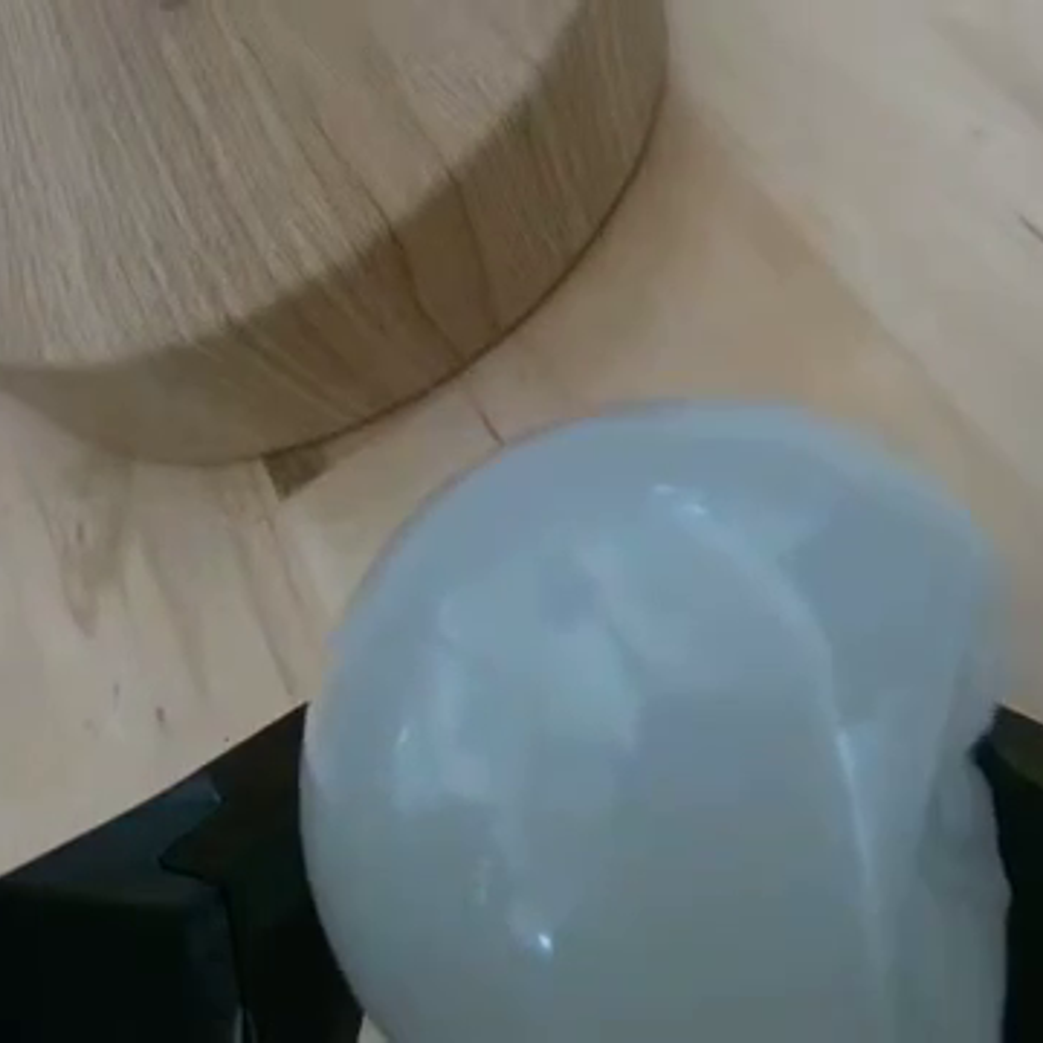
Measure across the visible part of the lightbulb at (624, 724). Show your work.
Actual span ≈ 6.0 cm
Endpoints: (308, 724), (989, 724)
Span in the image = 989 - 308 = 681 px
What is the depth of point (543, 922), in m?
0.066
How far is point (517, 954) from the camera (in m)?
0.065
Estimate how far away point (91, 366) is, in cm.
13.1
